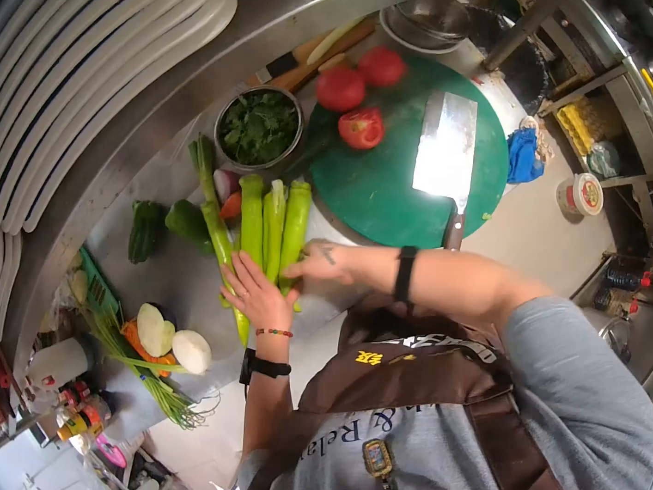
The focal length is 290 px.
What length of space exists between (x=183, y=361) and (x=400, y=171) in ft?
2.019

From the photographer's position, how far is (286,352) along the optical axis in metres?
0.462

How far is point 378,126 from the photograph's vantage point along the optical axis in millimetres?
475

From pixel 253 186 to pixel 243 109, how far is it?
174mm

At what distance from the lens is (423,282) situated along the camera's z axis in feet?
1.025

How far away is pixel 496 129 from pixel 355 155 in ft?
1.021

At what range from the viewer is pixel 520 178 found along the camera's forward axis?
1.721ft

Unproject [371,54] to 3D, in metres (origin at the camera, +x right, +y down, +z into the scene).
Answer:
(0.080, -0.382, 0.472)

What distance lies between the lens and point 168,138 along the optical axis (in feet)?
1.799

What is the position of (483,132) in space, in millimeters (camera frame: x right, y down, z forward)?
(316, -234, 485)

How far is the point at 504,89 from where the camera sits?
0.533m

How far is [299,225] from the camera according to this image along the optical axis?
1.677 feet

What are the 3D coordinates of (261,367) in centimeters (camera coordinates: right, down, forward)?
(-11.1, 19.9, 43.1)

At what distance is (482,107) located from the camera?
48.6 centimetres

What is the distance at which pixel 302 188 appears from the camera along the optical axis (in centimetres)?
53.0

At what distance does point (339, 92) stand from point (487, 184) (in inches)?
13.40
